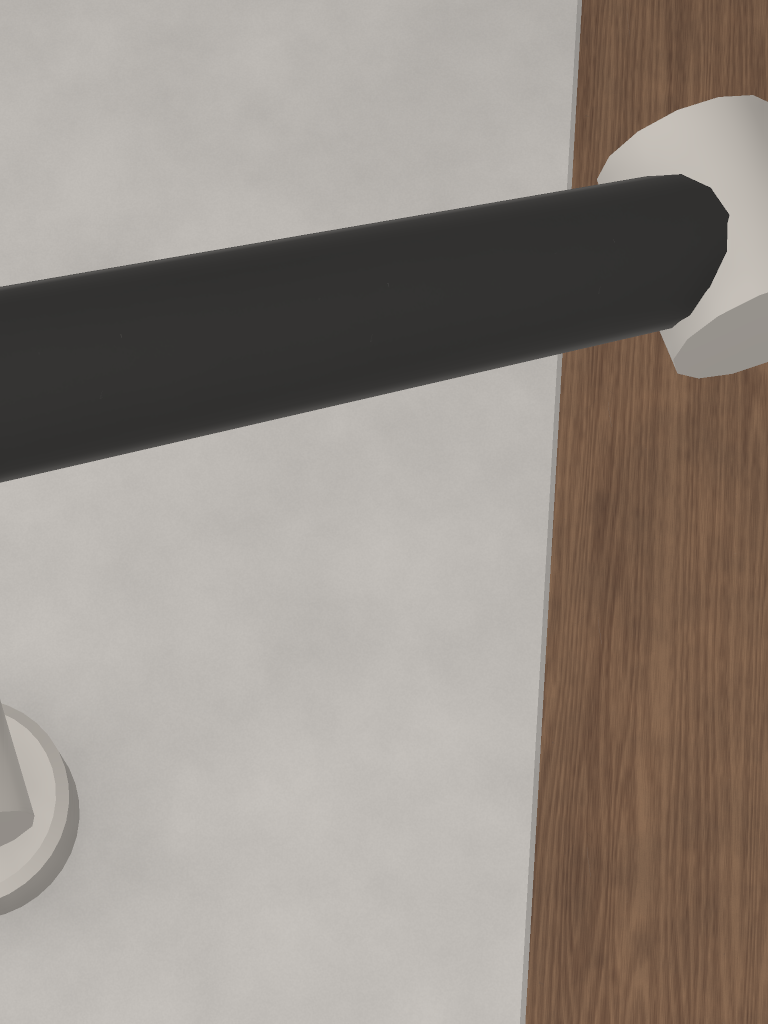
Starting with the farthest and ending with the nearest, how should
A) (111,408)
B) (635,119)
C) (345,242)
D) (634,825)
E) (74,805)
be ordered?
1. (635,119)
2. (634,825)
3. (74,805)
4. (345,242)
5. (111,408)

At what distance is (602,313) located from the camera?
1.908 ft

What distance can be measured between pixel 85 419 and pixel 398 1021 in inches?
13.83

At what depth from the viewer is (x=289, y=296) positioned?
0.518 meters

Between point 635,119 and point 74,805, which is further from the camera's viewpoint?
point 635,119

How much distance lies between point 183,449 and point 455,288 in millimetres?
309

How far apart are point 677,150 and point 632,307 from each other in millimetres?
56

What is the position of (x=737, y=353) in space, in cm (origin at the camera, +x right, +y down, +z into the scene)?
(10.2, -4.6, 63.5)

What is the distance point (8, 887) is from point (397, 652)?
16.6cm

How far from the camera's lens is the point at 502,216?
56.8 cm

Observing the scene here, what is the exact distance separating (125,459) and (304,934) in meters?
0.194

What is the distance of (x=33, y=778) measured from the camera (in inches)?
29.98

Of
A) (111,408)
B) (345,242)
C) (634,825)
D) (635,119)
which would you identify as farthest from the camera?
(635,119)

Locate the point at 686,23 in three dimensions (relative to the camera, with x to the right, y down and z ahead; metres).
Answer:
(0.257, -0.414, 1.862)

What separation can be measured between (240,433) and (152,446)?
0.327m

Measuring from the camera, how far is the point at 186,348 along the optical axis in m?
0.500

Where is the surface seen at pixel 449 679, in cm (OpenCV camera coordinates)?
(2.4, 6.2, 80.9)

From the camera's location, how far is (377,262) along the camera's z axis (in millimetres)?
537

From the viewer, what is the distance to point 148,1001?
770 mm

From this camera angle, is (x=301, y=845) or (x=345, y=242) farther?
(x=301, y=845)

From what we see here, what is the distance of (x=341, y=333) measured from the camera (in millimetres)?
526

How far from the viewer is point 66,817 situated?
0.761 metres
